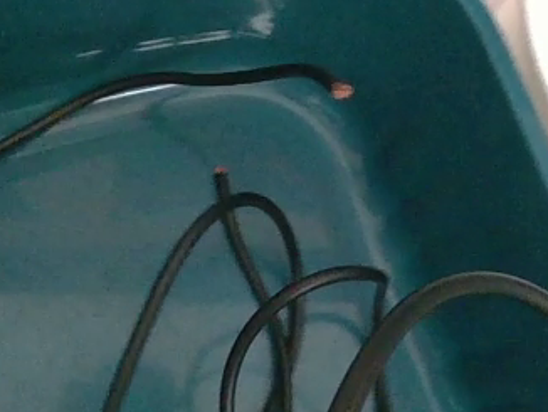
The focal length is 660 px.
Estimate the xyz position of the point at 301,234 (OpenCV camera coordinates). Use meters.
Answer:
(0.008, 0.008, 0.188)

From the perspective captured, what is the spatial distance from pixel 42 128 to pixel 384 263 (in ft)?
0.33

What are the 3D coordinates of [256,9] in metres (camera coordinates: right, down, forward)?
(-0.004, -0.049, 0.170)

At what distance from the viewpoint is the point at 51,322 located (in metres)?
0.17

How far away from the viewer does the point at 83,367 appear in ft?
0.55

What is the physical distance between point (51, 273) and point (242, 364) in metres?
0.06

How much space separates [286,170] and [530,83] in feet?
0.23

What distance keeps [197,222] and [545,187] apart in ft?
0.30

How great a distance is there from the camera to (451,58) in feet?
0.51

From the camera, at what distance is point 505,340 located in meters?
0.16

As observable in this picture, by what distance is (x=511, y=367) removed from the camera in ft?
0.53

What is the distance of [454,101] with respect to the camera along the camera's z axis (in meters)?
0.16

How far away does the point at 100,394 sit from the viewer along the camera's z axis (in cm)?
16.5

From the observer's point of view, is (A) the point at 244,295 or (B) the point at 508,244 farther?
(A) the point at 244,295

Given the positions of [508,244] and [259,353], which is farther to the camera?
[259,353]

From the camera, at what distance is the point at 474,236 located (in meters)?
0.16

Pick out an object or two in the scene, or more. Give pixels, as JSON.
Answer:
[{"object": "black cable", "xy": [493, 281]}]
